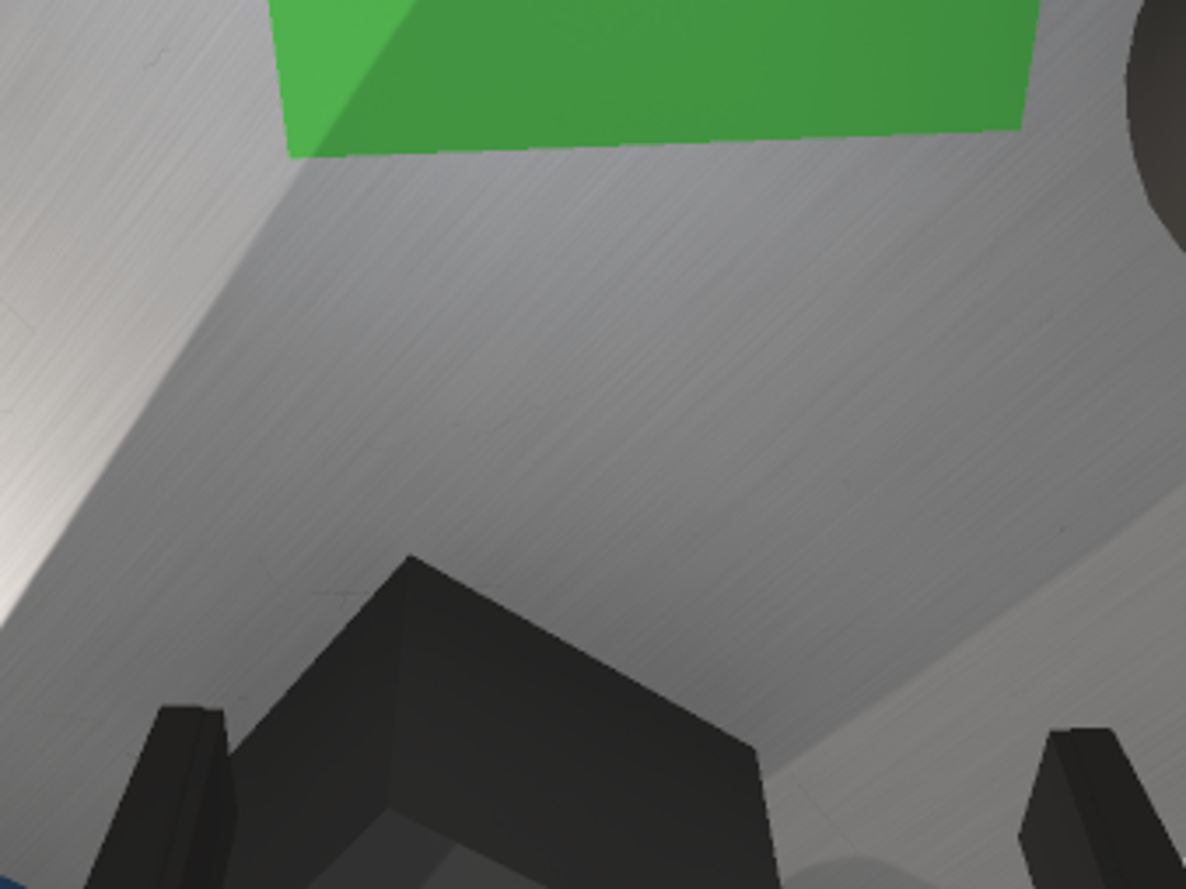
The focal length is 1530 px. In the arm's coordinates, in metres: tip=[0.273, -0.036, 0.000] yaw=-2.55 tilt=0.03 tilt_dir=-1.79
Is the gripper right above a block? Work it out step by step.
Block: at (491, 848)
Spot straight below the gripper: (596, 382)
Error right in the image ≈ -0.013 m
Error up in the image ≈ -0.038 m
Image right, in the arm's axes = (cos(yaw), sin(yaw)) = (cos(-2.55), sin(-2.55)) = (-0.830, -0.558)
Image up, in the arm's axes = (-sin(yaw), cos(yaw)) = (0.558, -0.830)
Move = error right × image right + error up × image up = -0.013 × (-0.830, -0.558) + (-0.038) × (0.558, -0.830) = (-0.010, 0.039) m
New position = tip + move = (0.273, -0.036) + (-0.010, 0.039) = (0.263, 0.003) m
Distance to move = √((-0.010)² + 0.039²) = 0.040 m
Lined up (within 0.02 m)? 0.040 ≥ 0.02, so no
